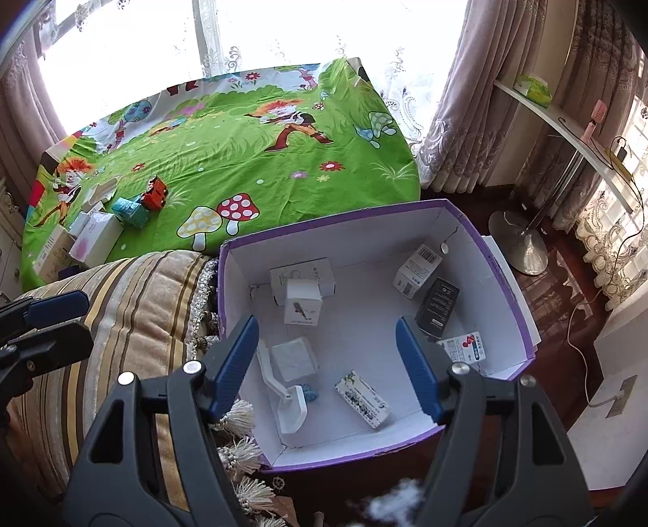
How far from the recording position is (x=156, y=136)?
472 mm

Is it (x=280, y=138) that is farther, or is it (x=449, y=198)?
(x=449, y=198)

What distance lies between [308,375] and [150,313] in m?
0.203

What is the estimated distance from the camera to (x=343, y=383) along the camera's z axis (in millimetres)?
260

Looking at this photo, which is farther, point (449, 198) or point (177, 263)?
point (449, 198)

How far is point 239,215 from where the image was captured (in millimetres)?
302

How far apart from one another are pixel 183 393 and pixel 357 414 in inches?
10.38

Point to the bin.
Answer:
[527,324]

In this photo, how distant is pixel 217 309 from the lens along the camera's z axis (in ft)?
0.761

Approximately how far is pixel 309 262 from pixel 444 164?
36.40 inches

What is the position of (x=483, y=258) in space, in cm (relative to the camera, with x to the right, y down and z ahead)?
(19.7, 0.8, 27.2)

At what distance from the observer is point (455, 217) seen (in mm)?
306

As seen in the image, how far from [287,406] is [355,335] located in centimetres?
13.0

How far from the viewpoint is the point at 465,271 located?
0.309 m

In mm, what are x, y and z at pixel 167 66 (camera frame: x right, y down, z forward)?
(-545, -628, 534)

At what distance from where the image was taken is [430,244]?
1.213ft

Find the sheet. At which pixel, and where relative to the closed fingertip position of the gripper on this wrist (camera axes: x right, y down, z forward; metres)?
(258, 170), offset (-0.107, -0.160, 0.226)

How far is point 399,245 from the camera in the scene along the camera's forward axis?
372mm

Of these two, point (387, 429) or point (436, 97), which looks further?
point (436, 97)
